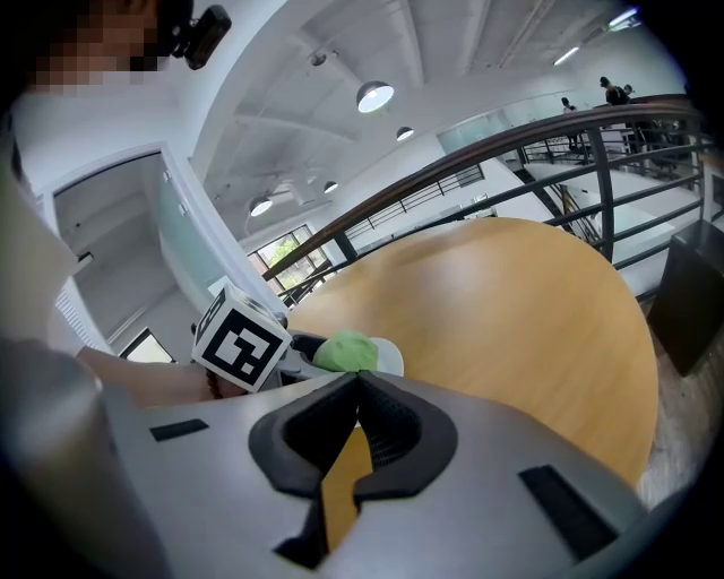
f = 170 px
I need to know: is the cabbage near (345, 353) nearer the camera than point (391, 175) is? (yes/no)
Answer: Yes
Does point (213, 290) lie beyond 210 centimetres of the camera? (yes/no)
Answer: No
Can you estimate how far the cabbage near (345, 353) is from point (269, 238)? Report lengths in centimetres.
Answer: 542.5 centimetres
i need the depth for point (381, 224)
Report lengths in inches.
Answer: 243.3 inches
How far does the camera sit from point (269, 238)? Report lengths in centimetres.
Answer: 468.1 centimetres
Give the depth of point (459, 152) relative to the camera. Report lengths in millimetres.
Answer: 520 millimetres
